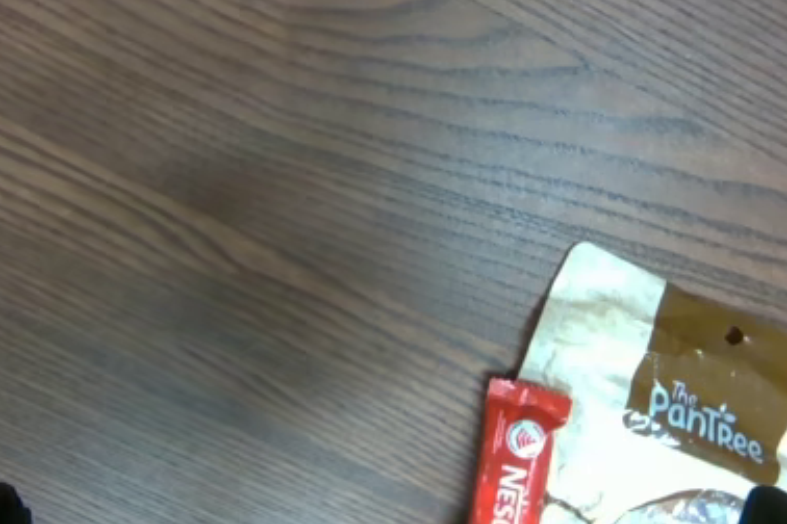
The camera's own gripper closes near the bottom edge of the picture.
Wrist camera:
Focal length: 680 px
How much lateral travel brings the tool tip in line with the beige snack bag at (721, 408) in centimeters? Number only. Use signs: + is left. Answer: -14.4
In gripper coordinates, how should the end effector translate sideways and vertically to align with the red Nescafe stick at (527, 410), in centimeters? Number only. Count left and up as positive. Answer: (-6.2, -9.6)
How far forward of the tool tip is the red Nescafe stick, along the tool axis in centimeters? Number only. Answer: 15.4
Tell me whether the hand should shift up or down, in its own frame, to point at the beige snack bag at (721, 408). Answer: down
